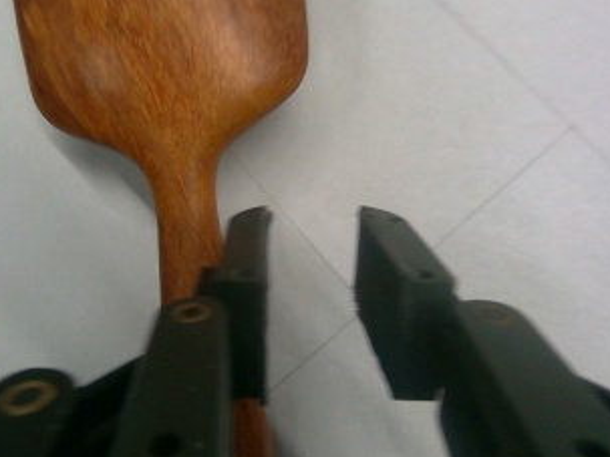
which one closer to camera, pixel (474,3) or the hairbrush near (158,73)?
[A] the hairbrush near (158,73)
[B] pixel (474,3)
A

In this image, which is closer: pixel (61,75) or pixel (234,188)?
[A] pixel (234,188)
[B] pixel (61,75)
B

Out of pixel (311,395) and pixel (65,7), which is closer in?
[A] pixel (311,395)
[B] pixel (65,7)
B

